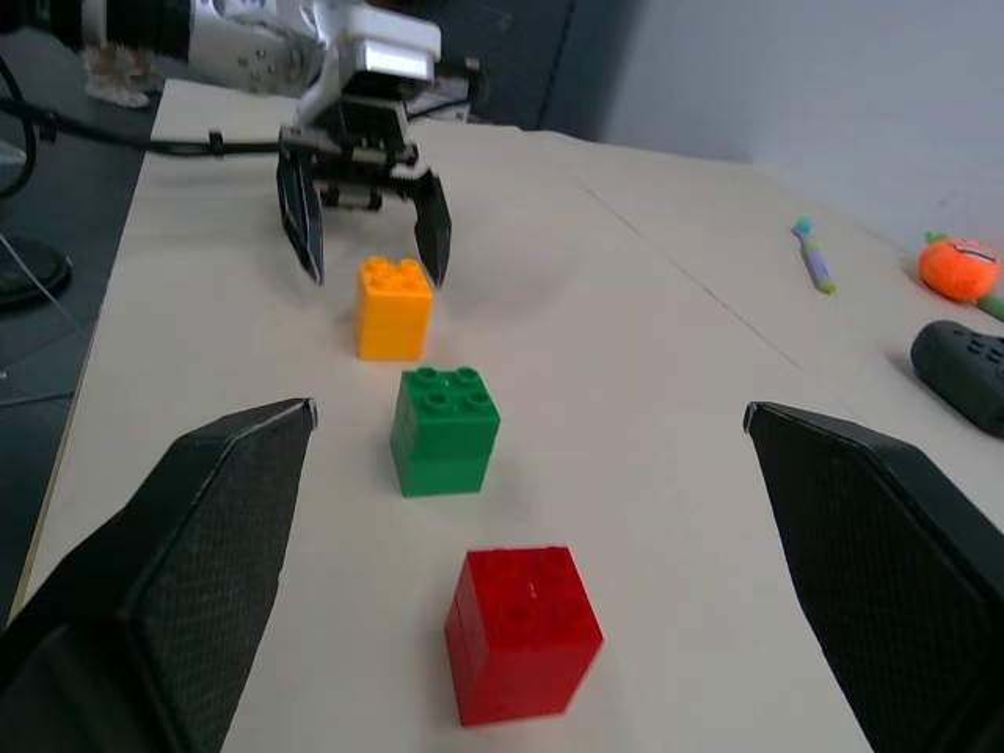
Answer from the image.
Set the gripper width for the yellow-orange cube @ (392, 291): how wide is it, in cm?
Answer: Roughly 3.4 cm
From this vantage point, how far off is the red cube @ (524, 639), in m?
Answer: Roughly 0.153 m
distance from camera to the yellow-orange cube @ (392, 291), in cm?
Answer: Roughly 28.2 cm
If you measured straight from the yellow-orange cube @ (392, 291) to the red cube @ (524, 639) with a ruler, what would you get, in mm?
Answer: Roughly 174 mm
